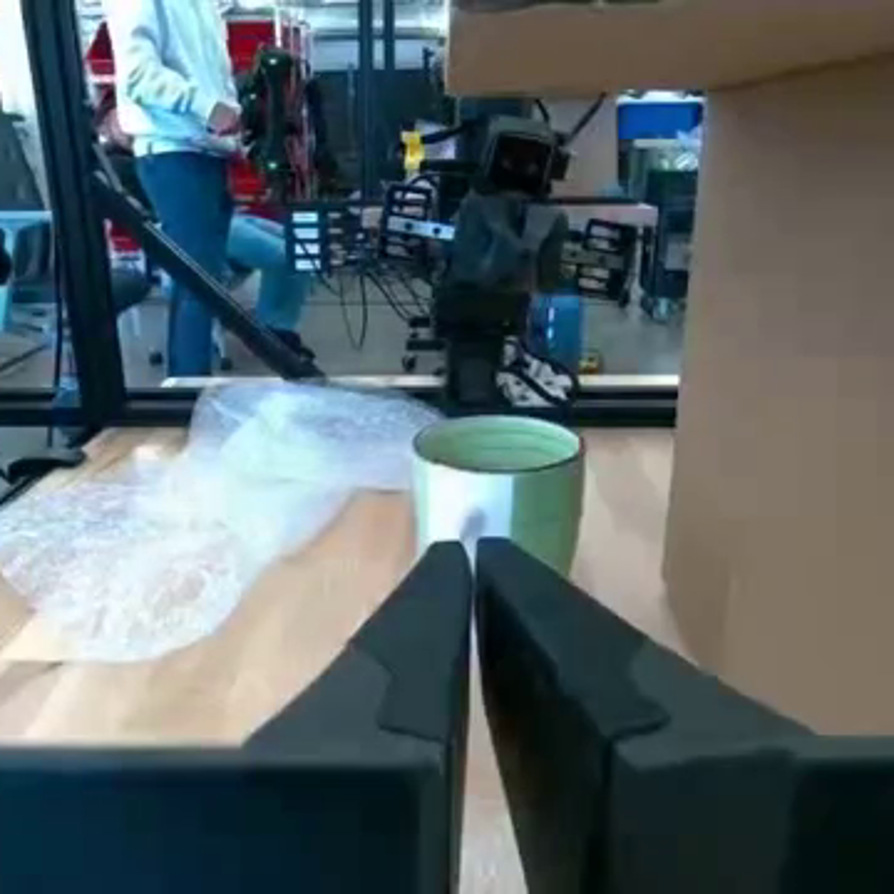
Q1. Determine if the end effector, advanced 200 mm along its pointing direction, would still be short of the pale green mug at (490, 448). (Y/N)
A1. Y.

Q2. The pale green mug at (490, 448) - right of the hand or not? (Y/N)
A2. Y.

